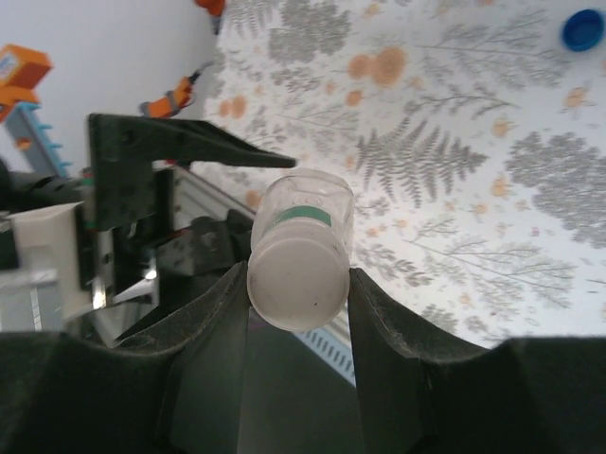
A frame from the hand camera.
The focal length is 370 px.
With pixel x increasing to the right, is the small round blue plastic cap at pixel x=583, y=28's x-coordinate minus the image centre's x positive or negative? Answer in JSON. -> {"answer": "positive"}
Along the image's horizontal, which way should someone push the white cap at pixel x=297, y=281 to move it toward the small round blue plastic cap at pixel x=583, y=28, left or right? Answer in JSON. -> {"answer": "right"}
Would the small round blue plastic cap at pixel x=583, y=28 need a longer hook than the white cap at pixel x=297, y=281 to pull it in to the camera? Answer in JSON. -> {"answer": "yes"}
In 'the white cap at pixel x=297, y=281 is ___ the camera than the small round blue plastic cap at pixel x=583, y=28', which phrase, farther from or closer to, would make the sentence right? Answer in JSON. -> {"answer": "closer to"}
